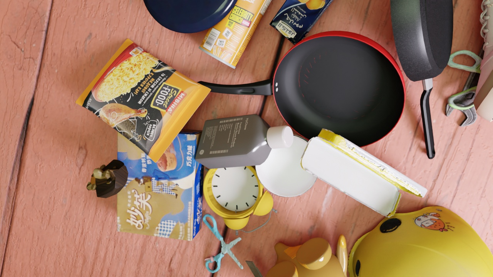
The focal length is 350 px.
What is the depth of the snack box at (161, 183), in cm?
68.7
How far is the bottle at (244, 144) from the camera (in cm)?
61.2
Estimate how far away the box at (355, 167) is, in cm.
58.7
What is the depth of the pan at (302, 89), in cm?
60.5
